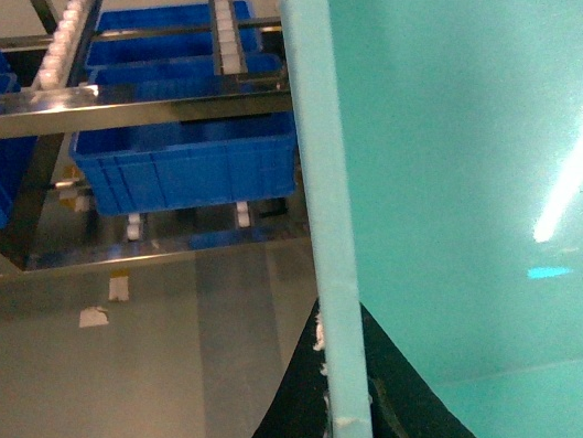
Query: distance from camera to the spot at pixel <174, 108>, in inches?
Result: The camera is 23 inches from the spot at pixel <174, 108>.
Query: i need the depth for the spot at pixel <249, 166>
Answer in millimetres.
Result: Its depth is about 883 millimetres.
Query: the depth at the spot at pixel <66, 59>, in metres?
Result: Maybe 0.59 metres.
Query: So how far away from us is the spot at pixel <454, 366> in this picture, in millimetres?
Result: 174 millimetres, roughly.
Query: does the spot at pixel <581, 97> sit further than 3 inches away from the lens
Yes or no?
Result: Yes.
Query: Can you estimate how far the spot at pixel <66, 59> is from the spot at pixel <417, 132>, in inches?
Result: Just about 23 inches.
